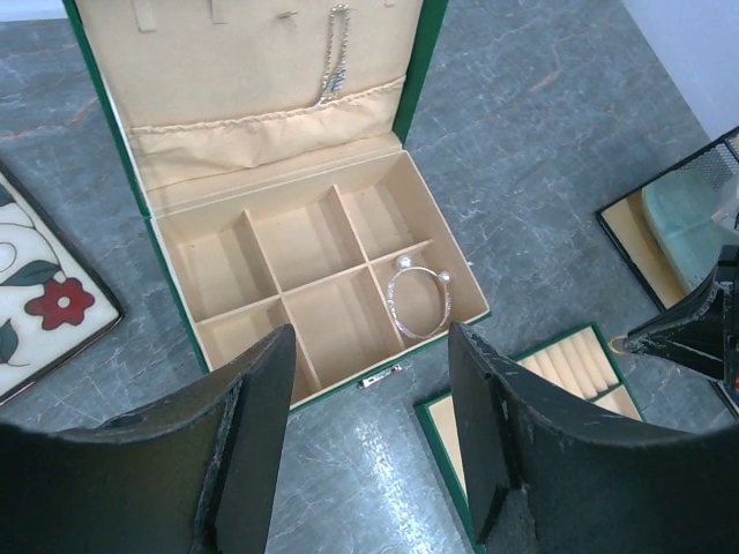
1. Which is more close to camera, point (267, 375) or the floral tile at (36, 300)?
point (267, 375)
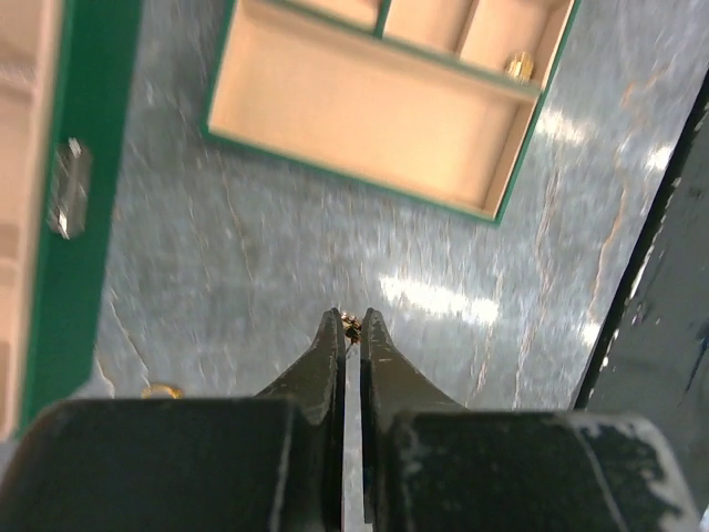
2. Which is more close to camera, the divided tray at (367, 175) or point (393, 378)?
point (393, 378)
